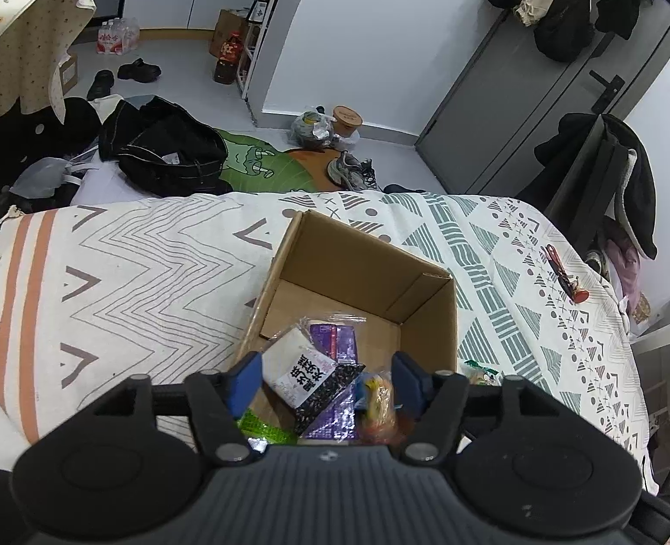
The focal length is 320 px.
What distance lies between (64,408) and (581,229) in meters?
1.032

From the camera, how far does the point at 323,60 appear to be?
1112 millimetres

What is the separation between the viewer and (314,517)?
0.137 feet

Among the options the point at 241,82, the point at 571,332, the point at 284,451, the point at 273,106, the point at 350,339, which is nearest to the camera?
the point at 284,451

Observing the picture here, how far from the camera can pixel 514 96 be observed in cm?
114.8

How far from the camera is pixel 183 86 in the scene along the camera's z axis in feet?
4.156

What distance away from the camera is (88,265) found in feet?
0.819

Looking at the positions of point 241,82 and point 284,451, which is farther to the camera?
point 241,82

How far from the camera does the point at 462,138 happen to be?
1458 mm

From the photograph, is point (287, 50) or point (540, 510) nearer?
point (540, 510)

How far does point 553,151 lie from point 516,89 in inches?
22.01

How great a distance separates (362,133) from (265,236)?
53.19 inches

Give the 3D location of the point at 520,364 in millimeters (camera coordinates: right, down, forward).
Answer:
(270, 131, 400)

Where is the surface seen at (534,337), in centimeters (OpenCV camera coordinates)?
(31.9, 10.2, 43.6)

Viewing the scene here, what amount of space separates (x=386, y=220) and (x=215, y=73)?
4.880 feet

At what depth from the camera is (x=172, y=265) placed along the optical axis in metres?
0.288

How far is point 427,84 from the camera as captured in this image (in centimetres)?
137.4

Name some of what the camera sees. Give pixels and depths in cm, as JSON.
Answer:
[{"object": "patterned bedspread", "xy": [158, 269], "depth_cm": 27.9}]
